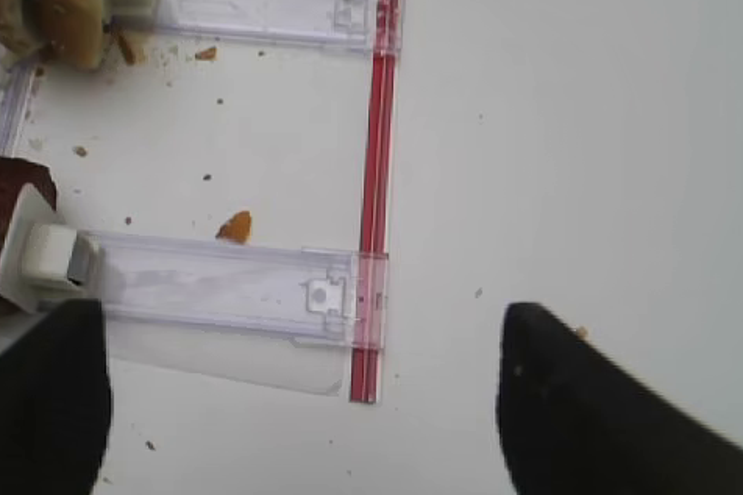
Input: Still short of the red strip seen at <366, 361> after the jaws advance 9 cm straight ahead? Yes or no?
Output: yes
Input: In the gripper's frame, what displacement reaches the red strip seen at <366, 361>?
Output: 2.5 cm to the right, 11.5 cm down, 15.1 cm forward
